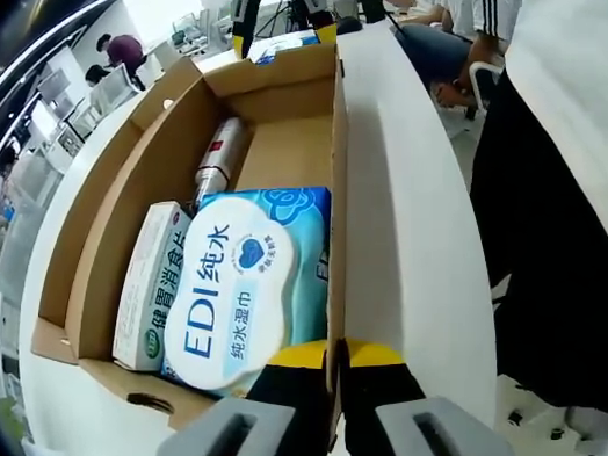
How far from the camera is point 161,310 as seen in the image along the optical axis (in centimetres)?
13.9

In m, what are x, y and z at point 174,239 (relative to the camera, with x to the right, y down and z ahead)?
(-0.092, 0.007, 0.157)

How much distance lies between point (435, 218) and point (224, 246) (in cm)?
15.7

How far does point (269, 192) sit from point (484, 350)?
7.26 inches

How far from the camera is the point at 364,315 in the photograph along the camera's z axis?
0.517 ft

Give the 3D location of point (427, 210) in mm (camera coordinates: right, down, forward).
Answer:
(100, -15, 183)

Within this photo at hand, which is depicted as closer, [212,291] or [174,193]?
[212,291]

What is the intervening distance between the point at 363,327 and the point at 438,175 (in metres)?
0.148

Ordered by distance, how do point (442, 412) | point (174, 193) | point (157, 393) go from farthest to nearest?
point (174, 193)
point (157, 393)
point (442, 412)

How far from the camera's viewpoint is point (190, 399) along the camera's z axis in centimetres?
9.7

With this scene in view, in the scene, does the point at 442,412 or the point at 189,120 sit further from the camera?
the point at 189,120

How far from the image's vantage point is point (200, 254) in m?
0.135

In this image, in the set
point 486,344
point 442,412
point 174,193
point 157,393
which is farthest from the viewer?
point 174,193

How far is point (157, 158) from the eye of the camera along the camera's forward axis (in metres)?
0.177

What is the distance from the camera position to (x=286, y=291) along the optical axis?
117 millimetres

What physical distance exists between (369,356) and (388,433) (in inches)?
1.56

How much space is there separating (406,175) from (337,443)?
0.223 m

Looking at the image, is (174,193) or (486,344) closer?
(486,344)

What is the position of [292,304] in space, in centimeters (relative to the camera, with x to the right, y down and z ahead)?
(-0.6, 3.7, 11.7)

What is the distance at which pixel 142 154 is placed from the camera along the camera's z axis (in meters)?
0.161

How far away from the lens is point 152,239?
0.147 metres

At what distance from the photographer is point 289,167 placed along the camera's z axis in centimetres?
23.6

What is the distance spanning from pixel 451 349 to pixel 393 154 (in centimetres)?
17.9
